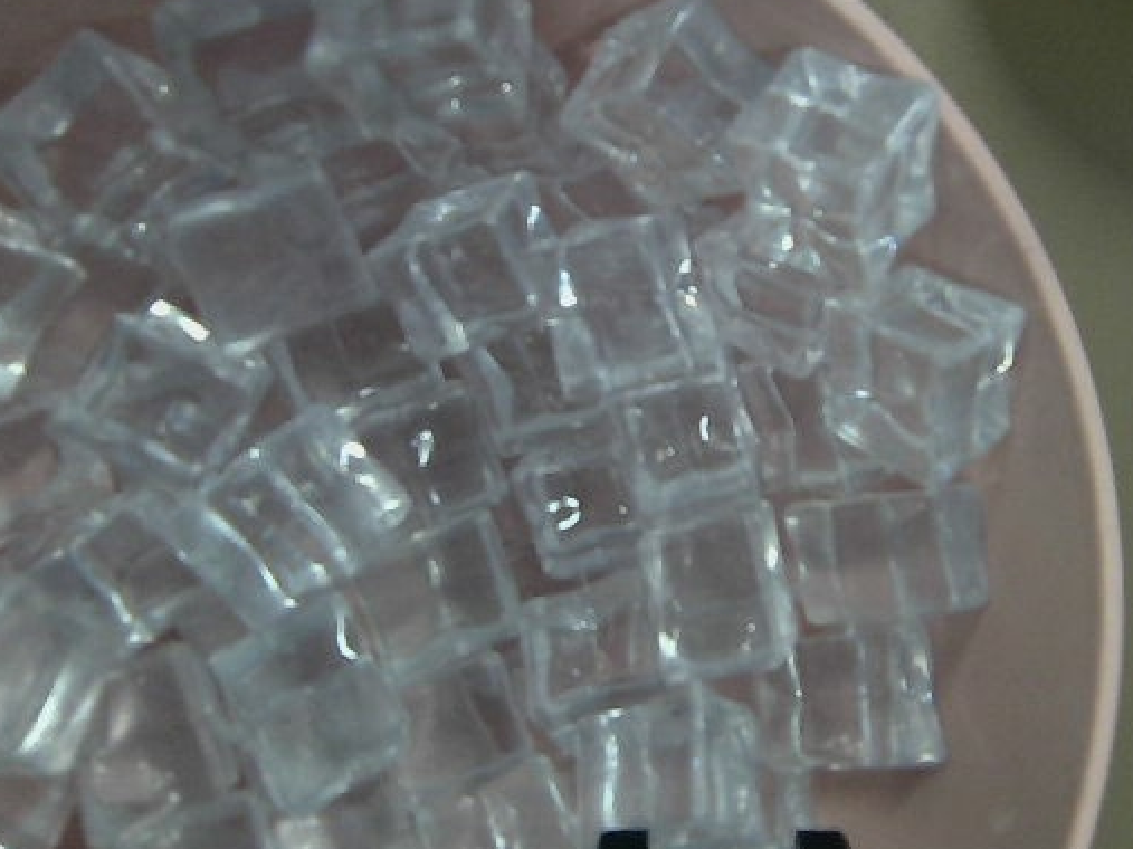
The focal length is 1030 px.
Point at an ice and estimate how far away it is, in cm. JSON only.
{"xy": [881, 557], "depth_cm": 16.6}
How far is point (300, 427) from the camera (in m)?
0.151
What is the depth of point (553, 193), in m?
0.158
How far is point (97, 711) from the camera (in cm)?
14.5
